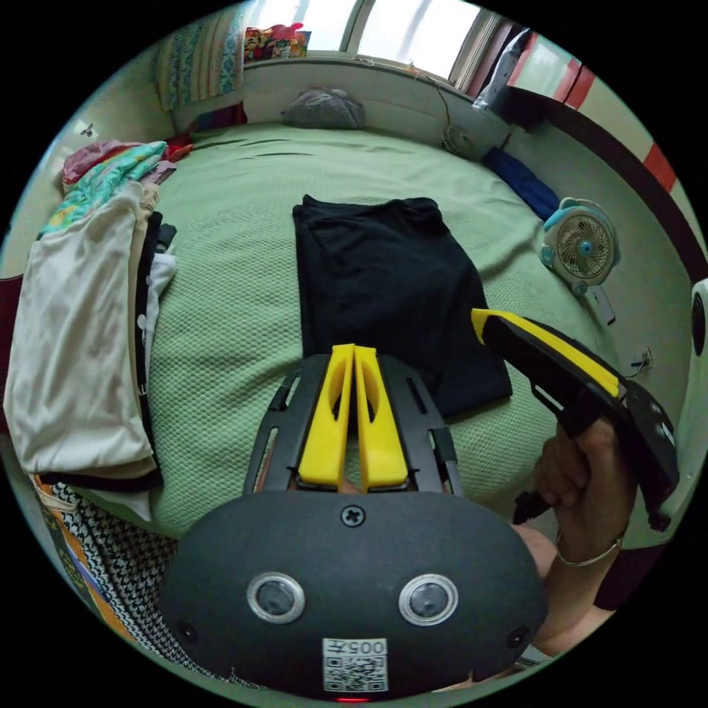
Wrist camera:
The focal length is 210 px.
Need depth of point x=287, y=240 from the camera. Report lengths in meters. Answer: Around 0.251 m
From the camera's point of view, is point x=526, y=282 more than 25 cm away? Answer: Yes
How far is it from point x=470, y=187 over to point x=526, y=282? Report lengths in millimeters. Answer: Around 442 mm
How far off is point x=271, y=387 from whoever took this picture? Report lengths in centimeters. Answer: Around 19.7 cm
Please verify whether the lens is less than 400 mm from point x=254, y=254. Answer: Yes
